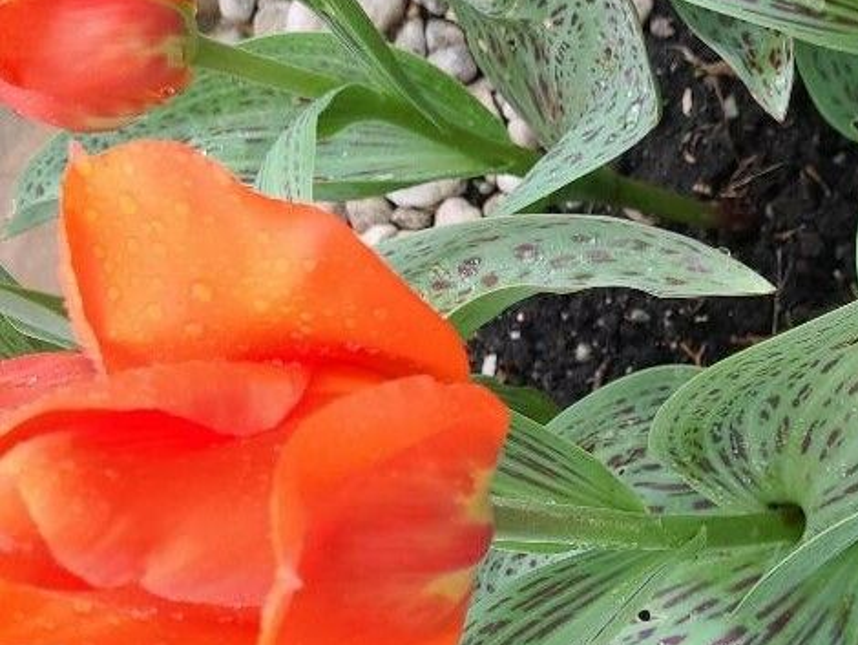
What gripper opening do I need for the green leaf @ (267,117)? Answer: 4.4 centimetres
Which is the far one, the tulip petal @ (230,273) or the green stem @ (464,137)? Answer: The green stem
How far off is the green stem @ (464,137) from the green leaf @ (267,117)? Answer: 5.6 centimetres
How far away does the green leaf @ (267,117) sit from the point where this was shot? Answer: 54.5 centimetres
